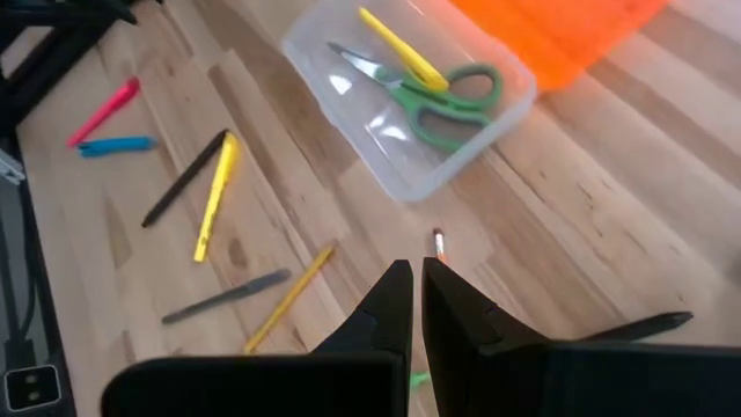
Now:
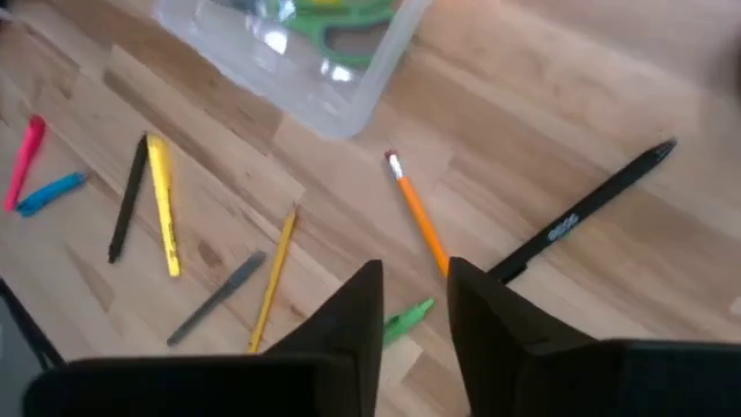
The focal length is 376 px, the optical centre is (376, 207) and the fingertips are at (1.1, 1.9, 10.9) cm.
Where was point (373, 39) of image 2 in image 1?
[461, 134]
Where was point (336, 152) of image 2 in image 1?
[391, 210]
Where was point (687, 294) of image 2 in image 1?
out of view
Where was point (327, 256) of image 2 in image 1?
[344, 295]
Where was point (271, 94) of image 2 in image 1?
[354, 140]
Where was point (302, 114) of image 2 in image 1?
[375, 167]
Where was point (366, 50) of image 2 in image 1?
[450, 138]
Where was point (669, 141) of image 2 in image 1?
[686, 313]
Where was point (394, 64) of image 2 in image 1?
[469, 159]
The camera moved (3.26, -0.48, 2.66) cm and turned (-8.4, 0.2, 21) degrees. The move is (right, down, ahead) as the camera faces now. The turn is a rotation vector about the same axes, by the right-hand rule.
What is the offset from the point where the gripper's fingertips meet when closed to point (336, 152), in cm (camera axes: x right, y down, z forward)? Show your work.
Same point in image 1: (391, 210)
Lens distortion: small
Without the rotation = (391, 210) rotated by (8.4, -0.2, -21) degrees = (380, 150)
Disparity in x = 380 - 336 = 44 px
Pixels from centre = 380 - 376 = 4 px
Depth = (focal length * move right - pixels from centre * move ahead) / disparity = (376 * 3.26 - 4 * 2.66) / 44 = (1225.76 - 10.64) / 44 = 1215.12 / 44 = 27.6 cm
Right of the camera = (x - centre x) * depth / focal length = (336 - 376) * 27.6 / 376 = -2.9 cm
Down from the camera = (y - centre y) * depth / focal length = (152 - 207) * 27.6 / 376 = -4.0 cm
From the fingertips = (right, down, depth) - fingertips = (-2.9, -4.0, 27.6) - (1.1, 1.9, 10.9) = (-4.0, -5.9, 16.7) cm
If I closed now, would that point be between the fingertips? no
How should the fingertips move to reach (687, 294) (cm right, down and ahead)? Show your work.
Same point in image 1: out of view, so can't triangulate
Depth by eye ≈ 19.9 cm
Right of the camera ≈ 16.7 cm
Down from the camera ≈ 4.7 cm
From the fingertips = (right, down, depth) - fingertips = (16.7, 4.7, 19.9) - (1.1, 1.9, 10.9) = (15.6, 2.8, 9.0) cm
If I closed now, would that point be between the fingertips? no
